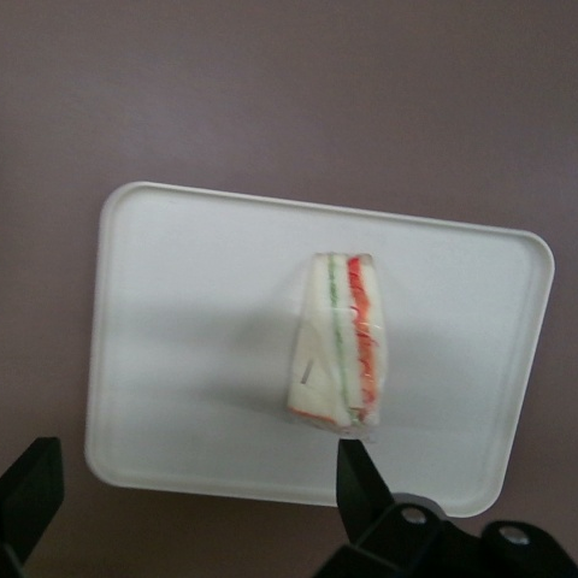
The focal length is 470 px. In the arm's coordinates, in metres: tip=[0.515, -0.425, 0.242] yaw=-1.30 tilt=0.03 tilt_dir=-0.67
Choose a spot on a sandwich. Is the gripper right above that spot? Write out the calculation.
Sandwich: pixel (341, 358)
Where the gripper would land: (215, 316)
Error right in the picture ≈ 0.104 m
Error up in the picture ≈ -0.035 m
Picture right, in the arm's axes = (cos(yaw), sin(yaw)) = (cos(-1.30), sin(-1.30)) = (0.267, -0.964)
Picture up, in the arm's axes = (-sin(yaw), cos(yaw)) = (0.964, 0.267)
Move = error right × picture right + error up × picture up = 0.104 × (0.267, -0.964) + (-0.035) × (0.964, 0.267) = (-0.006, -0.110) m
New position = tip + move = (0.515, -0.425) + (-0.006, -0.110) = (0.509, -0.535) m
Distance to move = √((-0.006)² + (-0.110)²) = 0.110 m
Lined up (within 0.02 m)? 0.110 ≥ 0.02, so no
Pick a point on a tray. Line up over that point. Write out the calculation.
Tray: pixel (187, 349)
Where the gripper would land: (215, 316)
Error right in the picture ≈ -0.025 m
Error up in the picture ≈ -0.029 m
Picture right, in the arm's axes = (cos(yaw), sin(yaw)) = (cos(-1.30), sin(-1.30)) = (0.267, -0.964)
Picture up, in the arm's axes = (-sin(yaw), cos(yaw)) = (0.964, 0.267)
Move = error right × picture right + error up × picture up = -0.025 × (0.267, -0.964) + (-0.029) × (0.964, 0.267) = (-0.035, 0.016) m
New position = tip + move = (0.515, -0.425) + (-0.035, 0.016) = (0.480, -0.409) m
Distance to move = √((-0.035)² + 0.016²) = 0.038 m
Lined up already (within 0.02 m)? 0.038 ≥ 0.02, so no
